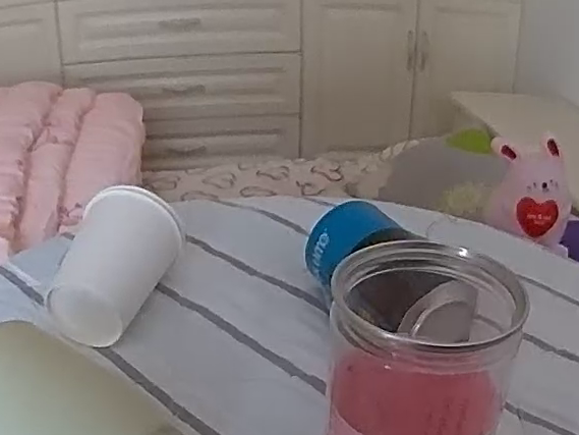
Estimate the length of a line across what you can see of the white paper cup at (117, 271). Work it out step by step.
Actual size ≈ 6.0 cm
Endpoints: (73, 238), (149, 294)
Size in the image = √((149 - 73)² + (294 - 238)²) = 94 px
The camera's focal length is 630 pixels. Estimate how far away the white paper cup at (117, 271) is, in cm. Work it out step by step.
Depth = focal length × actual size / size in the image = 630 × 6.0 / 94 = 40.2 cm
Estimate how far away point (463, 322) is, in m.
0.202
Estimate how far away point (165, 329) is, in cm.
39.7
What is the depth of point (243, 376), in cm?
36.1
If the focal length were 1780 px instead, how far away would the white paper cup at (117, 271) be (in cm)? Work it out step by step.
Depth = focal length × actual size / size in the image = 1780 × 6.0 / 94 = 113.6 cm
